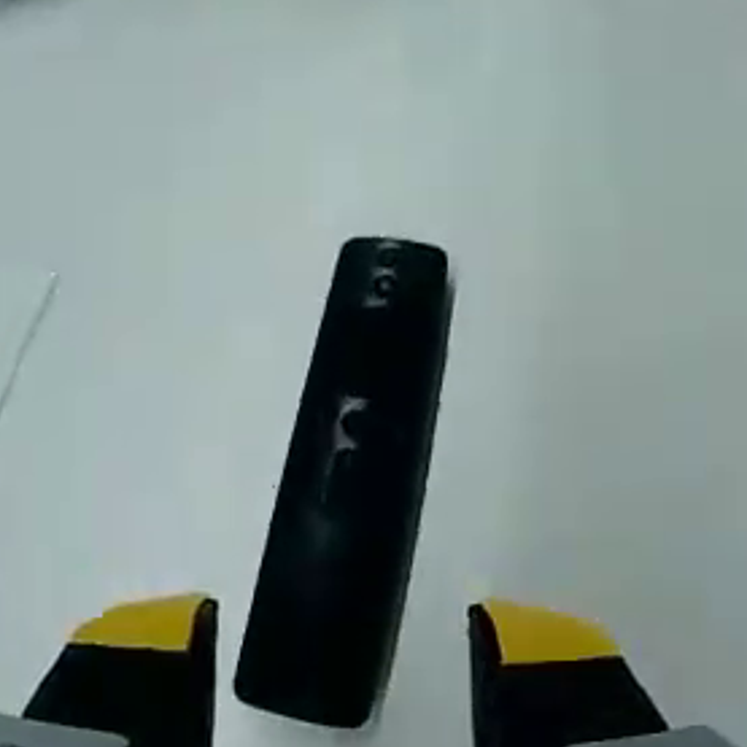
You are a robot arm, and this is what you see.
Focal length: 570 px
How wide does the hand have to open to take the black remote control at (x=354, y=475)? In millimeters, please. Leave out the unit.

40

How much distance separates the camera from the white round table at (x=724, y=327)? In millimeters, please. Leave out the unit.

178

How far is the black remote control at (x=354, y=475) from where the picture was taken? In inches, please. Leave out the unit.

6.2

